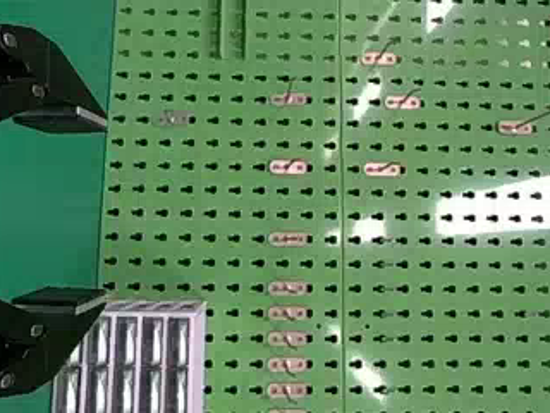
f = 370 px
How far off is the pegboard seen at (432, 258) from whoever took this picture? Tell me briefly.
Roughly 78.0 cm.
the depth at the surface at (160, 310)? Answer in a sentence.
The camera is 61.2 cm from the surface at (160, 310).
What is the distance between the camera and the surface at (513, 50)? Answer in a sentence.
Its depth is about 85.1 cm.
